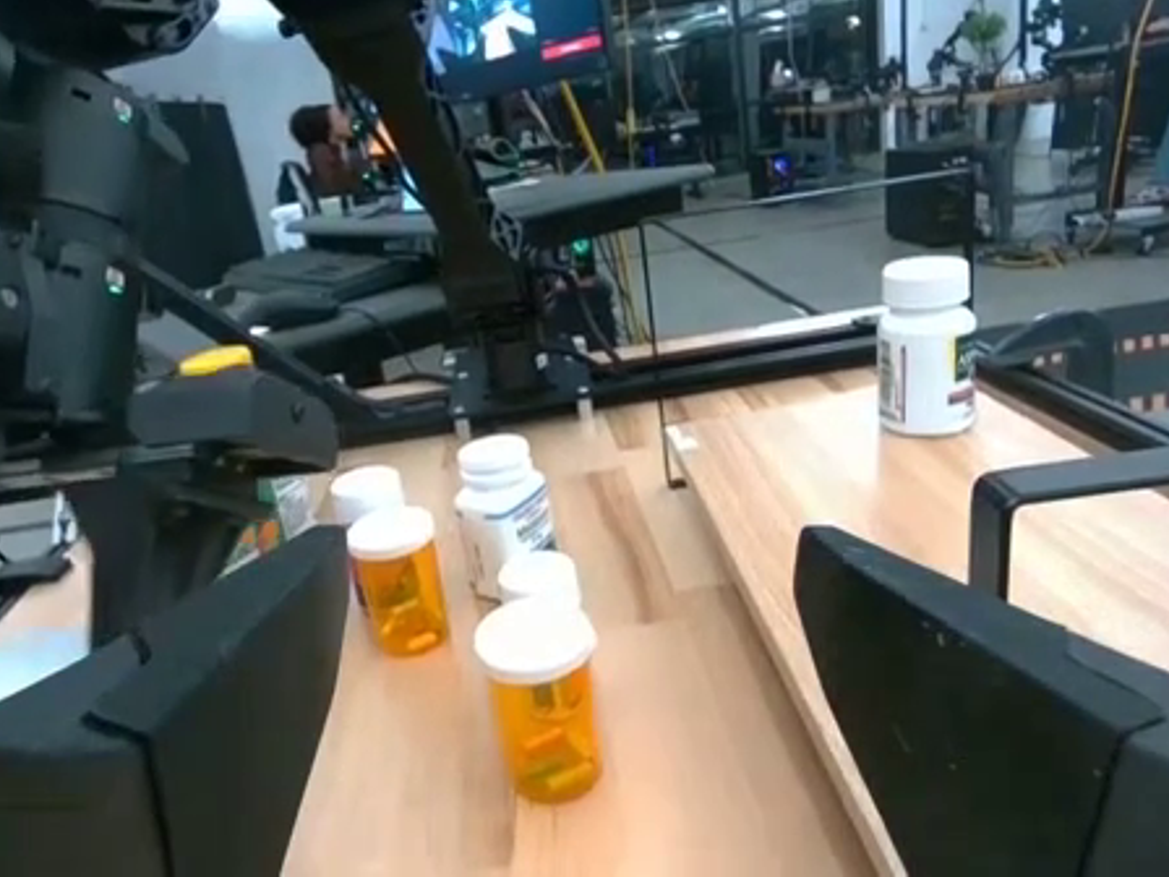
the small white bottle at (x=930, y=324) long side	9.9 centimeters
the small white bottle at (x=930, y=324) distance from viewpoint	45.3 centimeters
